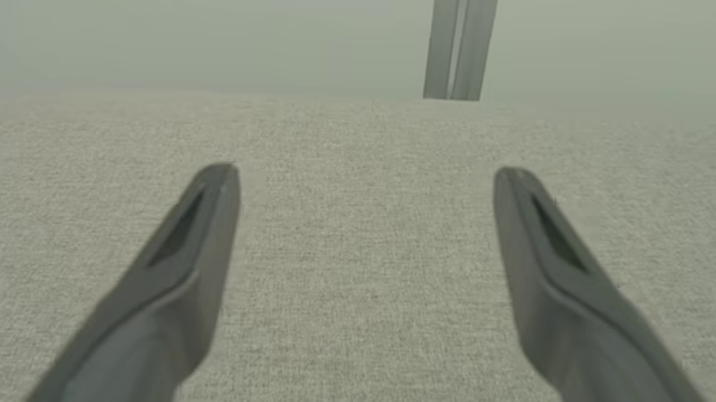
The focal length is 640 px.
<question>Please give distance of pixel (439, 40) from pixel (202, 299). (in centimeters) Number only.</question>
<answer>78.5</answer>
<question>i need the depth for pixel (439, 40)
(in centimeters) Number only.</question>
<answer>82.5</answer>
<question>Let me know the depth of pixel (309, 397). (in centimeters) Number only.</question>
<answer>25.8</answer>
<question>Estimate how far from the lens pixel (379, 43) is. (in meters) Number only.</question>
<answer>0.823</answer>
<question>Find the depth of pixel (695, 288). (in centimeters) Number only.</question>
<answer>32.6</answer>
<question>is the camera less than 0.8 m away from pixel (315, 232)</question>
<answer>Yep</answer>
